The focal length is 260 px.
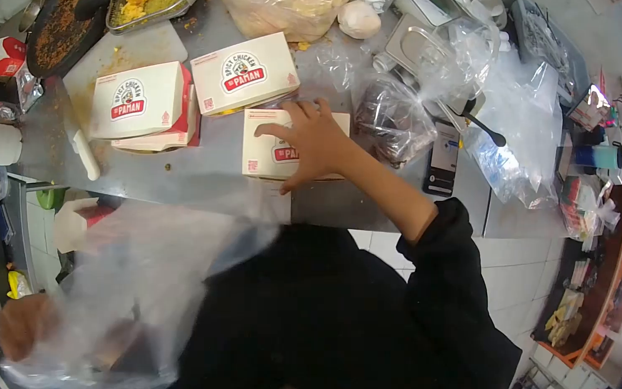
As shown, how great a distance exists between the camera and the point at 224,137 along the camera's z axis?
18.44 inches

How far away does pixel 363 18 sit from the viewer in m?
0.39

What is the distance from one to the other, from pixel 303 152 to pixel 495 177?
18.69 inches

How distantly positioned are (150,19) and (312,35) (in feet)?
1.11

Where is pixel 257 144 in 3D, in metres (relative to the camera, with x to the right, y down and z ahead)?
(-0.085, -0.080, 0.398)

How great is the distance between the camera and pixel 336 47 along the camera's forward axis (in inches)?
17.68

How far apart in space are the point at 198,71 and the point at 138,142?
16.7 cm

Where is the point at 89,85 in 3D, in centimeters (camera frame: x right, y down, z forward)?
(-50.9, -25.5, 38.9)

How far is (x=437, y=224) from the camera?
300 millimetres

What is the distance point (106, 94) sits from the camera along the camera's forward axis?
296 millimetres

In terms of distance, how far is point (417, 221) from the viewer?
32.2 cm

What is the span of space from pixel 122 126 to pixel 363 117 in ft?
1.28

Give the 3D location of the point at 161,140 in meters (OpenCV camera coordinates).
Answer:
(-0.251, -0.092, 0.373)

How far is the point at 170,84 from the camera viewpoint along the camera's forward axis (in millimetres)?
312

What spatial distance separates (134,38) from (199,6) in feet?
0.55

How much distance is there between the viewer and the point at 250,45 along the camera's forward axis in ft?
1.22

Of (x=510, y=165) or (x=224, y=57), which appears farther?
(x=510, y=165)

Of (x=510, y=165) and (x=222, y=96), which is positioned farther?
(x=510, y=165)

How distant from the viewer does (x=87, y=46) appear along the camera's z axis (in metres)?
0.36

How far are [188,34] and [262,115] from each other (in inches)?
10.56
